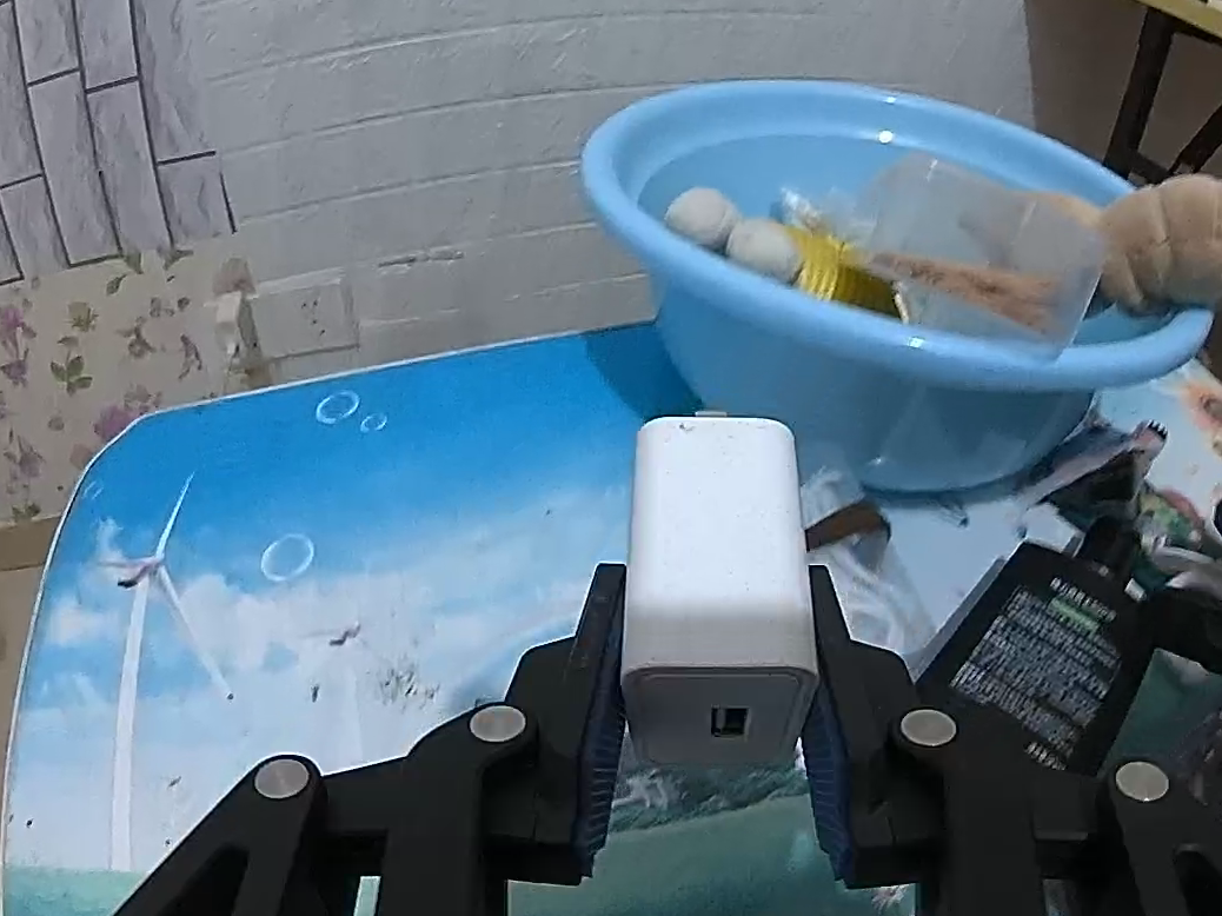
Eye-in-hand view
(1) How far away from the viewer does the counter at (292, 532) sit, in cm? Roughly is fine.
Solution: 23 cm
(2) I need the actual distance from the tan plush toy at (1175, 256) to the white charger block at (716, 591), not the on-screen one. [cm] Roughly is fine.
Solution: 19 cm
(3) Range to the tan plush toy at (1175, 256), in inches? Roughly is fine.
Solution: 8 in
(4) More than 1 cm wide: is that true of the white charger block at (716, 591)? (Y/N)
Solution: Y
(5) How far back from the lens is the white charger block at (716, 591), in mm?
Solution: 92 mm
